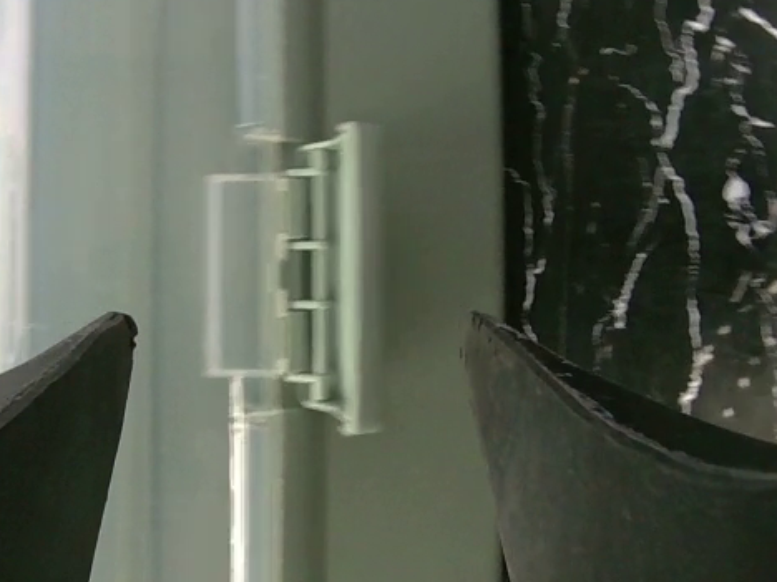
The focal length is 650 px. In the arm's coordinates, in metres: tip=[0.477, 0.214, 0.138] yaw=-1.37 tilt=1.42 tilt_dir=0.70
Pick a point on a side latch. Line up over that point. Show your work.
Side latch: at (326, 282)
Going straight down, the gripper lands at: (717, 335)
Offset right in the image ≈ -0.059 m
Offset up in the image ≈ 0.019 m
Image right, in the arm's axes = (cos(yaw), sin(yaw)) = (cos(-1.37), sin(-1.37)) = (0.199, -0.980)
Image up, in the arm's axes = (-sin(yaw), cos(yaw)) = (0.980, 0.199)
Move = offset right × image right + offset up × image up = -0.059 × (0.199, -0.980) + 0.019 × (0.980, 0.199) = (0.007, 0.062) m
Goal = tip + move = (0.477, 0.214) + (0.007, 0.062) = (0.484, 0.276) m
Length of the move = √(0.007² + 0.062²) = 0.062 m
Already lined up (within 0.02 m)? 0.062 ≥ 0.02, so no
